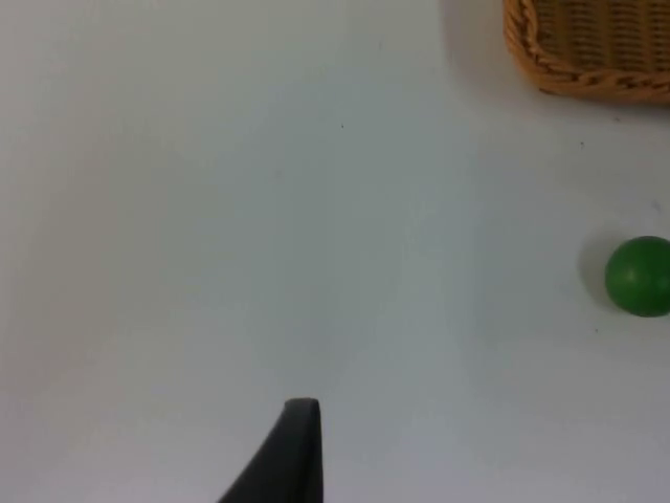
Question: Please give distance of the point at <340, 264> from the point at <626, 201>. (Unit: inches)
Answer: 7.1

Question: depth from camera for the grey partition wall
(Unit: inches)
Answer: Can't see any grey partition wall

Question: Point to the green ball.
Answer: <639, 275>

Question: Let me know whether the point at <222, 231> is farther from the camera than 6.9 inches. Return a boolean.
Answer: True

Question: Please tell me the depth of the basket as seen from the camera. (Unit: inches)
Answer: 15.7

